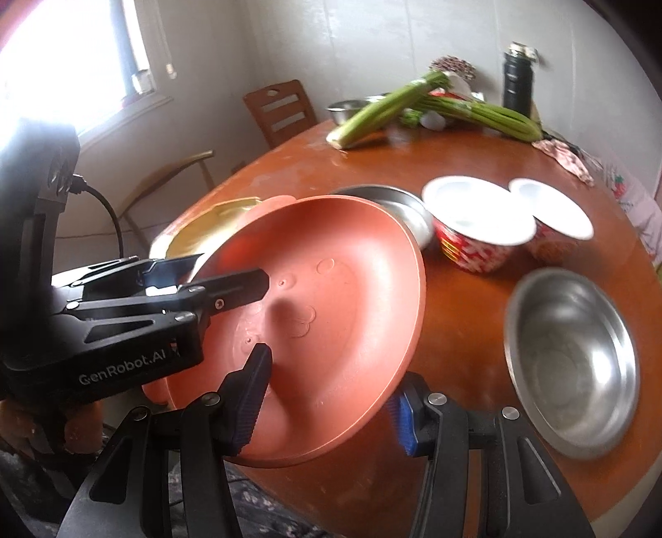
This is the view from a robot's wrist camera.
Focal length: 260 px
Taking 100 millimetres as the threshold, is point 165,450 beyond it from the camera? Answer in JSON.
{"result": false}

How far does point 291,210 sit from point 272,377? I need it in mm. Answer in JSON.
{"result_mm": 103}

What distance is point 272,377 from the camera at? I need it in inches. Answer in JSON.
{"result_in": 4.9}

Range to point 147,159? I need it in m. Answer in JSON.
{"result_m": 0.758}

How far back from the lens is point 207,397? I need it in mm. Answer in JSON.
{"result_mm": 76}

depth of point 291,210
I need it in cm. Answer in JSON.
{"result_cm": 16.2}

